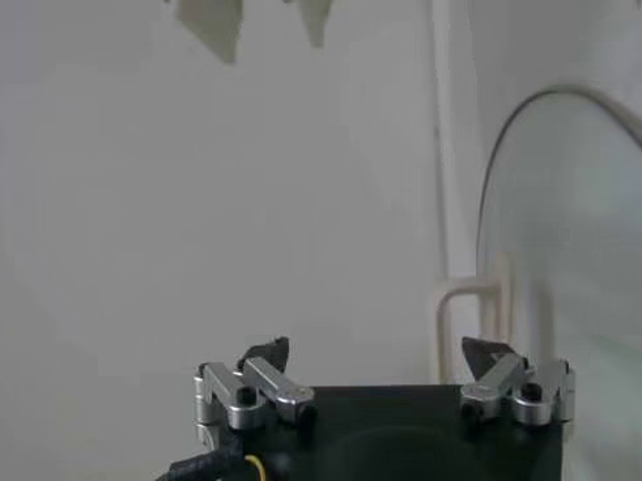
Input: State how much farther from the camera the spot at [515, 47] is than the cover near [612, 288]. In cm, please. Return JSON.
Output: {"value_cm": 9.1}
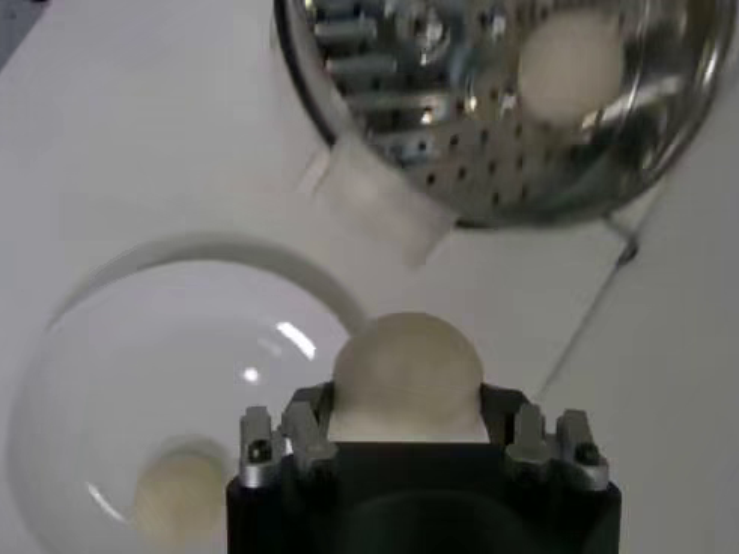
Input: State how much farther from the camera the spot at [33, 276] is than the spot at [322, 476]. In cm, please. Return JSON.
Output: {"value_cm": 27.4}
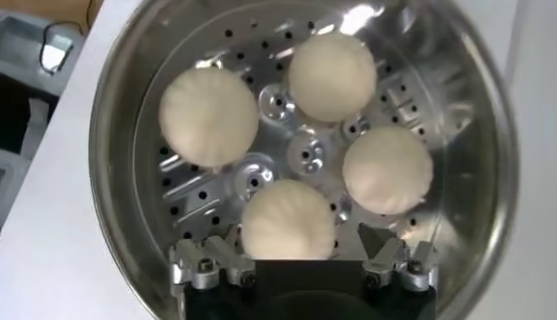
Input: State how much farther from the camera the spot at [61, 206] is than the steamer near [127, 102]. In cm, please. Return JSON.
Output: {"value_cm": 15.6}
